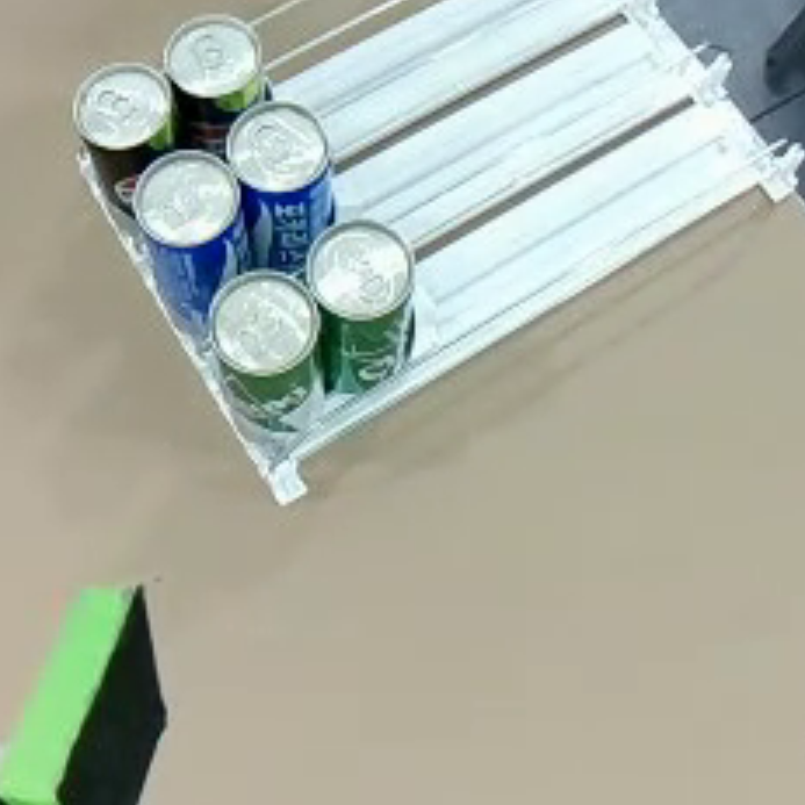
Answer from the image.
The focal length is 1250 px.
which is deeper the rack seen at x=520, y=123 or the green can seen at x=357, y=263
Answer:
The rack.
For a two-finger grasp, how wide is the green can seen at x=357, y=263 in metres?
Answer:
0.045 m.
